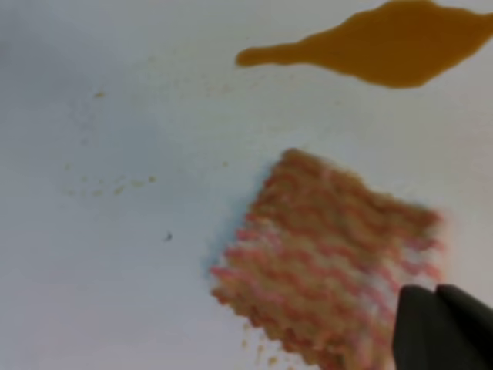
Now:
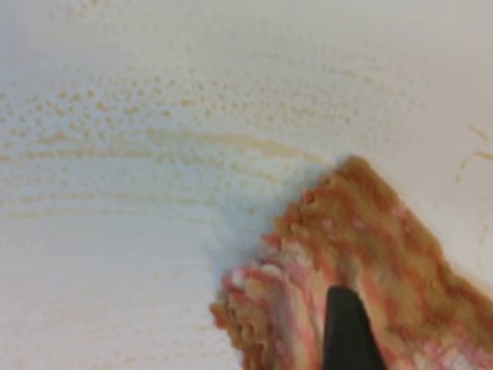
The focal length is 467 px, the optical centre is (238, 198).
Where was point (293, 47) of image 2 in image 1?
out of view
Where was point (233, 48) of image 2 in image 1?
out of view
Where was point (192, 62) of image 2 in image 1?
out of view
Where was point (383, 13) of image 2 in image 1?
out of view
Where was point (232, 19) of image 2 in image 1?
out of view
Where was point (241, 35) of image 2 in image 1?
out of view
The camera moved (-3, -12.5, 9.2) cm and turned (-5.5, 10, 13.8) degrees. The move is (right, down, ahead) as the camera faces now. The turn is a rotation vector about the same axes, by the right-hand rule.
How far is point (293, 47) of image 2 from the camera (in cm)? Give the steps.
Same point in image 1: out of view, so can't triangulate
Depth ≈ 22.0 cm
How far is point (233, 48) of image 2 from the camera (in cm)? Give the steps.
Same point in image 1: out of view, so can't triangulate
Depth ≈ 22.3 cm
